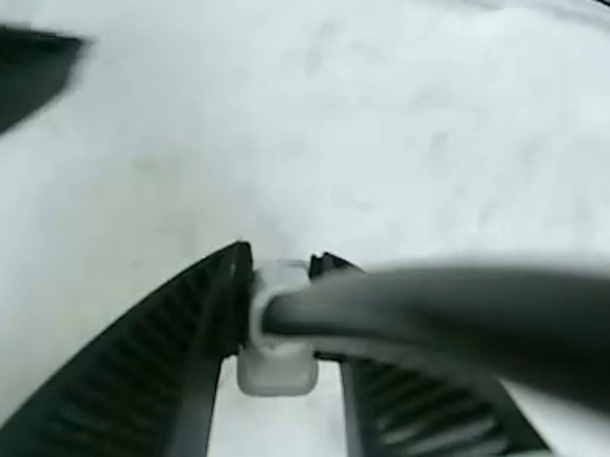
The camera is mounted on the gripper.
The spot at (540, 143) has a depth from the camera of 0.244 metres.
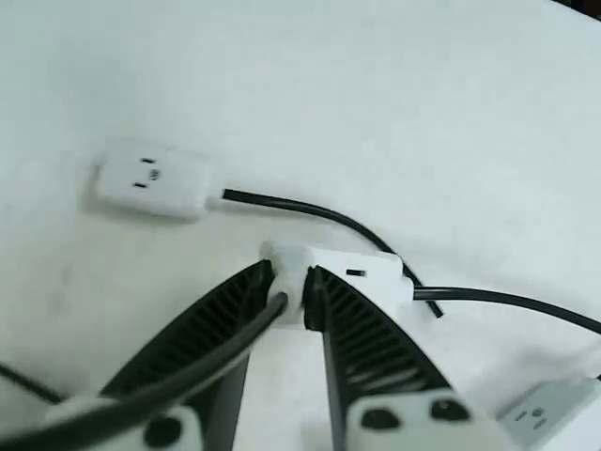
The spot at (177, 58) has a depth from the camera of 0.242 metres.
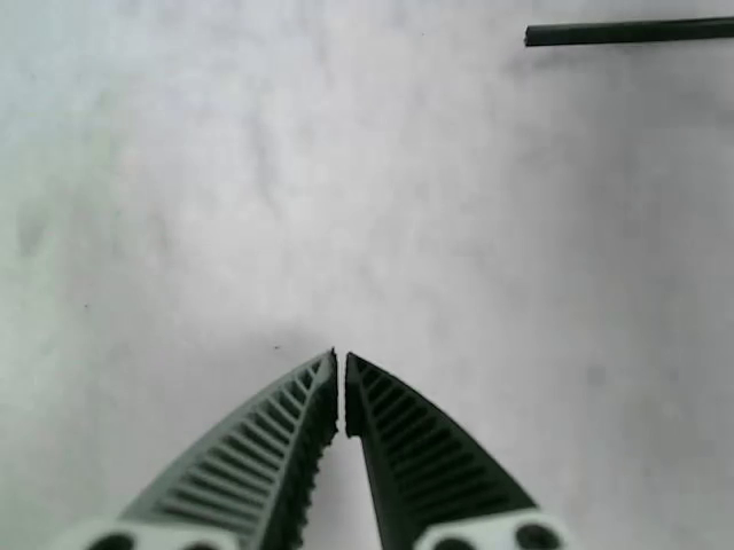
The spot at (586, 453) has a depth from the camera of 0.132 metres.
